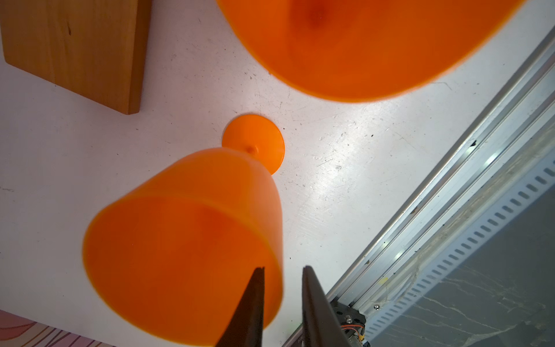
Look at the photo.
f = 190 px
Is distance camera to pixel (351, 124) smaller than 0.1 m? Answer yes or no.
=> No
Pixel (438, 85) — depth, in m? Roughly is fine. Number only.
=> 0.20
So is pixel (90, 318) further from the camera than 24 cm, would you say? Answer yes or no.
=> Yes
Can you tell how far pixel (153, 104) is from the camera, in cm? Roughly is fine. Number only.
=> 22
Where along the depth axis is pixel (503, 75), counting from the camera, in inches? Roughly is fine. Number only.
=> 8
